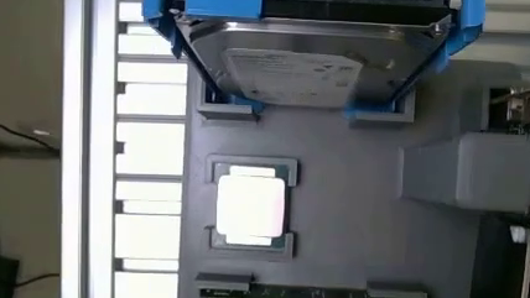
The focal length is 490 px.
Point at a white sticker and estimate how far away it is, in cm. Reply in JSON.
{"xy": [280, 77], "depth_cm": 23.7}
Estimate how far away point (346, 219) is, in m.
0.319
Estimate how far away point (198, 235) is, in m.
0.323
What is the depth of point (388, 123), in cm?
29.0
